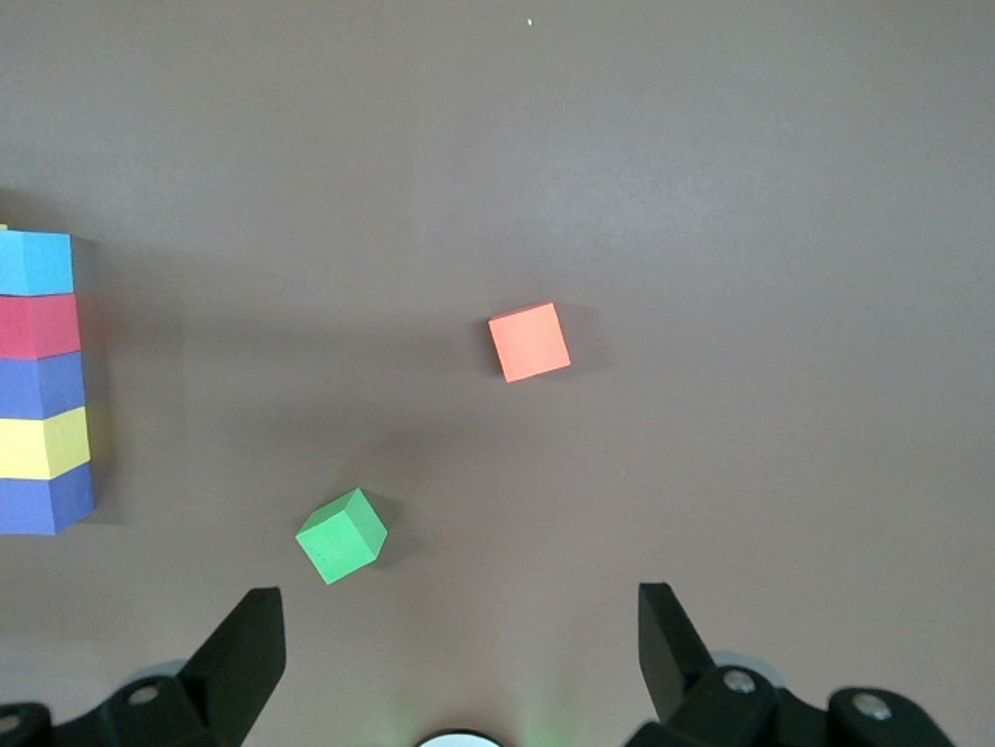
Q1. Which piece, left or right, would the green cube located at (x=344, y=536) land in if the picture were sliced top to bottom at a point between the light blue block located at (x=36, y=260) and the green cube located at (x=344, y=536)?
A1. right

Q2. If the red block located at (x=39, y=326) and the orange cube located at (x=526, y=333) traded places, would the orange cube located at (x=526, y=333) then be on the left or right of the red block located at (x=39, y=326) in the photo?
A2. left

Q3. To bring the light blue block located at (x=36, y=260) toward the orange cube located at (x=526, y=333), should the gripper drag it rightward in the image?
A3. yes

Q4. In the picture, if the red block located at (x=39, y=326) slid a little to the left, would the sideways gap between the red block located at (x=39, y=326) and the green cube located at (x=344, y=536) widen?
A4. yes

